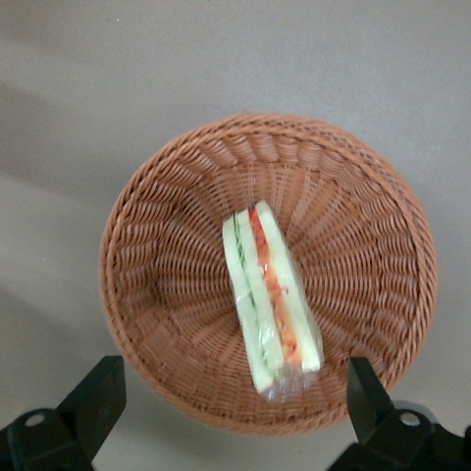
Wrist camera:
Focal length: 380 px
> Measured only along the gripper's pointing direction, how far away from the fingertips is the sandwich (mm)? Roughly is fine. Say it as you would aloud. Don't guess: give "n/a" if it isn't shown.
one hundred twenty-six millimetres
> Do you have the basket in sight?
yes
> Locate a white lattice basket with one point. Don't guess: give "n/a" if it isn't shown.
n/a
